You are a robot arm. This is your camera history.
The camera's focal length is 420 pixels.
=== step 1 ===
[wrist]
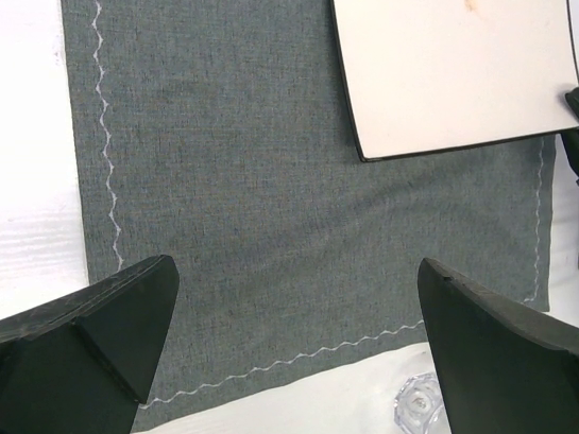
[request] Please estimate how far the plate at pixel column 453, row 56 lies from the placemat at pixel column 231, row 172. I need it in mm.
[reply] About 217 millimetres.
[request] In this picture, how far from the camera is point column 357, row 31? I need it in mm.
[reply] About 327 millimetres.
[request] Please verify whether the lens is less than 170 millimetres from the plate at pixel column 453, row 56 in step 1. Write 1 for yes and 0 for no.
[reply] 0
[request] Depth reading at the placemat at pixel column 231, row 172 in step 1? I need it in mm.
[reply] About 327 millimetres.
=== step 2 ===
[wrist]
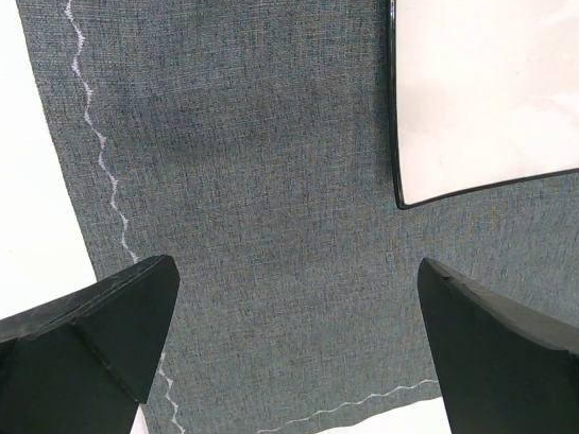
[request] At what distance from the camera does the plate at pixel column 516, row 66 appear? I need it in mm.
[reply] About 218 millimetres.
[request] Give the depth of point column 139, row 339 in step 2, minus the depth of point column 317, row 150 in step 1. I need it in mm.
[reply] -231 millimetres.
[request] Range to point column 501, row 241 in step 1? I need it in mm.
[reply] About 450 millimetres.
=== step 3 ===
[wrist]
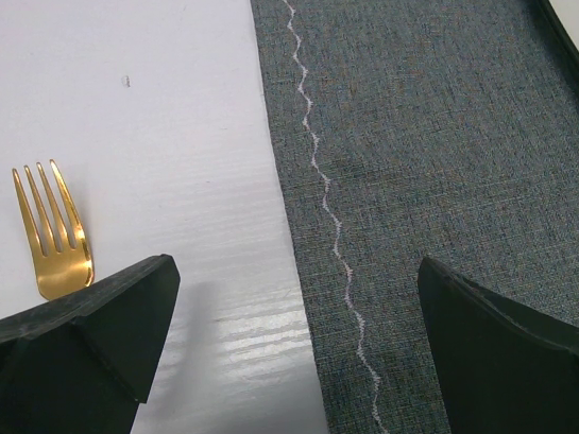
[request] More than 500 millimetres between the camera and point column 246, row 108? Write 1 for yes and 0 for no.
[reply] 0
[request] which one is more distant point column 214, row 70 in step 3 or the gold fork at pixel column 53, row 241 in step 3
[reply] Point column 214, row 70 in step 3.
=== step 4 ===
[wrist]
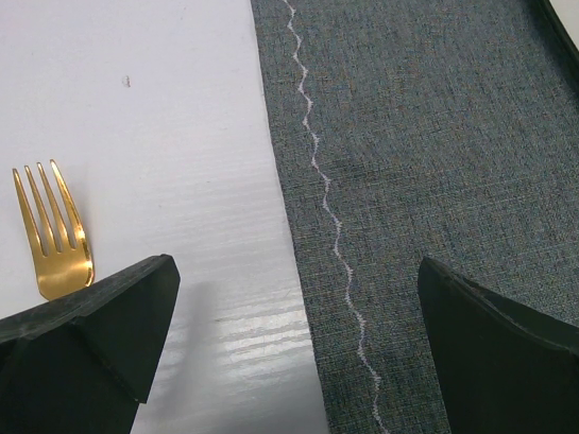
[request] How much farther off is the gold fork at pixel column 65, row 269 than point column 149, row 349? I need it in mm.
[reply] About 49 millimetres.
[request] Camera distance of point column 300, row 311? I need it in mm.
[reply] About 174 millimetres.
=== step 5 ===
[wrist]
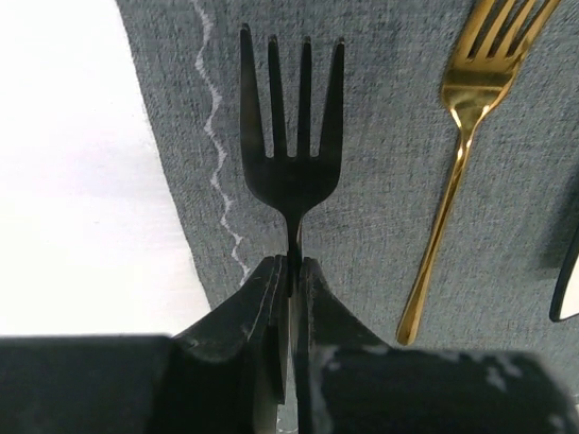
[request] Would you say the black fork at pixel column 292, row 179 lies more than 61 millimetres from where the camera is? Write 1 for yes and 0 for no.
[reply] 1
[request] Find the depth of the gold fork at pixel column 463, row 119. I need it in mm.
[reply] About 139 millimetres.
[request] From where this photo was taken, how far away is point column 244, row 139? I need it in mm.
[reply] About 111 millimetres.
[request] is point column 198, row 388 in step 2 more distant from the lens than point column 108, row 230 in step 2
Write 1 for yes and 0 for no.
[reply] 1
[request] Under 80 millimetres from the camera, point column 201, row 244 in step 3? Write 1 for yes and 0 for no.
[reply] 0
